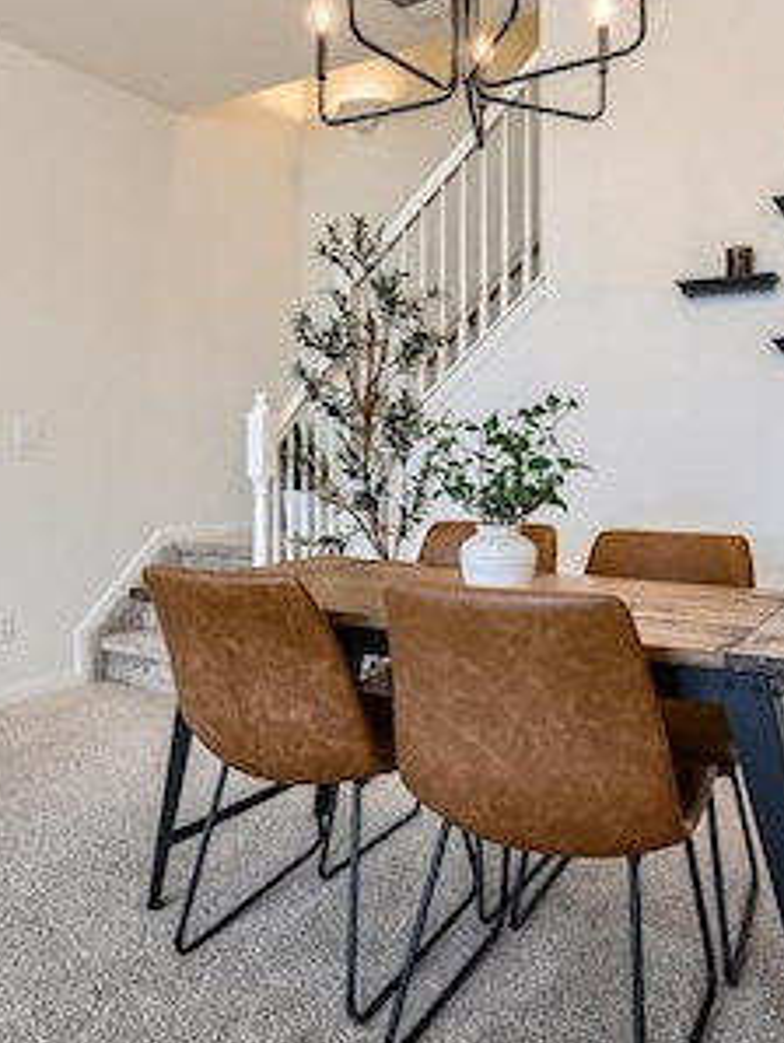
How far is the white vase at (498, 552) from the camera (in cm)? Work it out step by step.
Edge pixels: (459, 556), (536, 556)
Actual span ≈ 16.6 cm
Span in pixels = 536 − 459 = 77 px
Focal length ≈ 950 px
Distance from the camera = focal length × actual span / span in pixels = 950 × 16.6 / 77 = 204.8 cm
